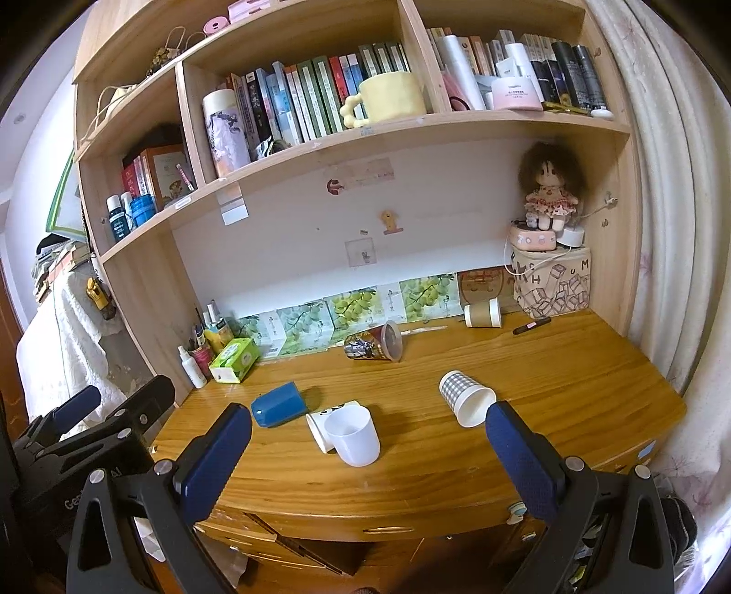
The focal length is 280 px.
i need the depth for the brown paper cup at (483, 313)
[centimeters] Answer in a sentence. The distance from the camera to the brown paper cup at (483, 313) is 60.1 centimeters.
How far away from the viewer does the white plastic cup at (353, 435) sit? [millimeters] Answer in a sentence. The depth of the white plastic cup at (353, 435) is 348 millimeters.
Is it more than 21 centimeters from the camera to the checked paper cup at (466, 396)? Yes.
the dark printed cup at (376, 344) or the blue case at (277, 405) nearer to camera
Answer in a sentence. Of the dark printed cup at (376, 344) and the blue case at (277, 405), the shallower in depth is the blue case.
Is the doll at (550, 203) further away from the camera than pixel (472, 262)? No.
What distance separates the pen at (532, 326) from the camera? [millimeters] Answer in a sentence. The depth of the pen at (532, 326) is 567 millimeters.
